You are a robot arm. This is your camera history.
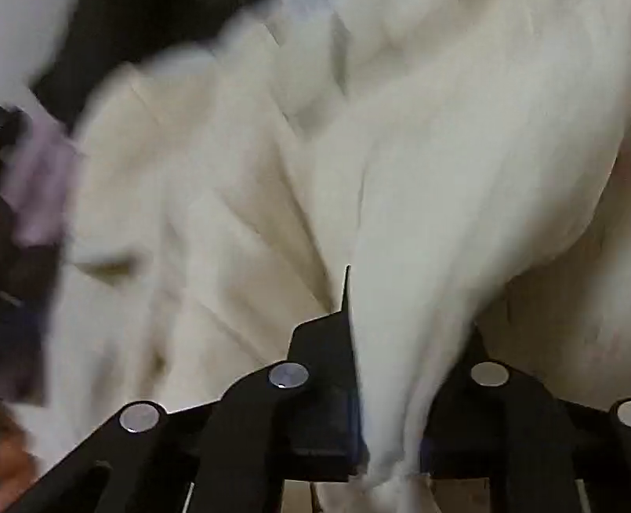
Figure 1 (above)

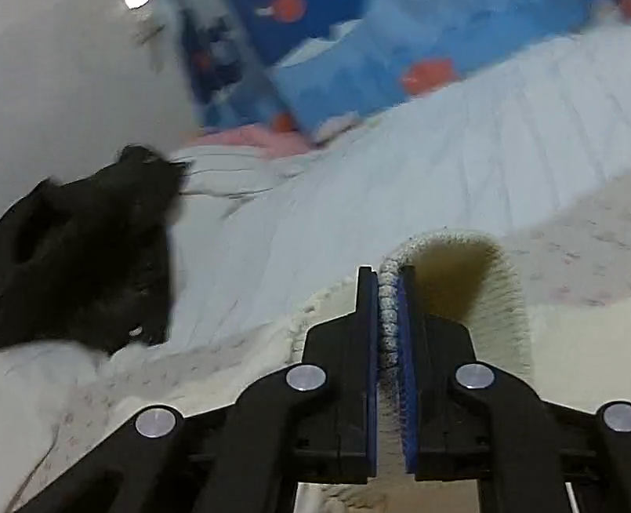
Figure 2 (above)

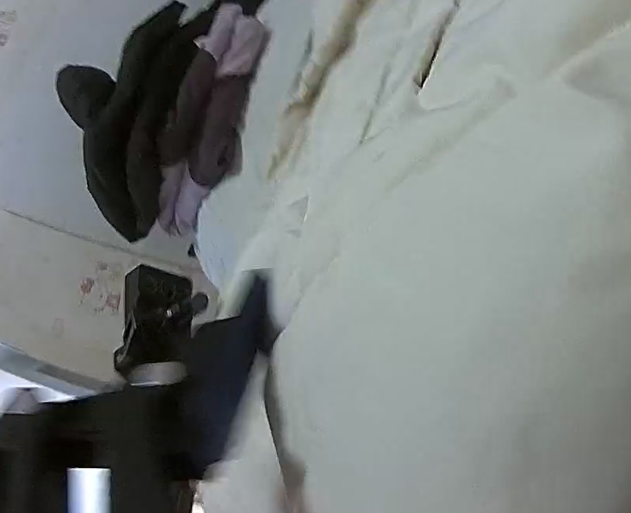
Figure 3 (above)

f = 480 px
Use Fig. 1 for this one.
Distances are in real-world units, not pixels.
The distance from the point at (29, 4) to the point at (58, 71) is 32 centimeters.
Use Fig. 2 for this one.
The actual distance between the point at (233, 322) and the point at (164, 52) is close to 82 centimeters.
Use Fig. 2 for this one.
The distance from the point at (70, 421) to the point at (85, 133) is 94 centimeters.
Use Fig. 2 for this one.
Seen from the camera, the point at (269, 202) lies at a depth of 81 centimeters.
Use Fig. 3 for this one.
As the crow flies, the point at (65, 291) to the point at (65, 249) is 10 centimeters.
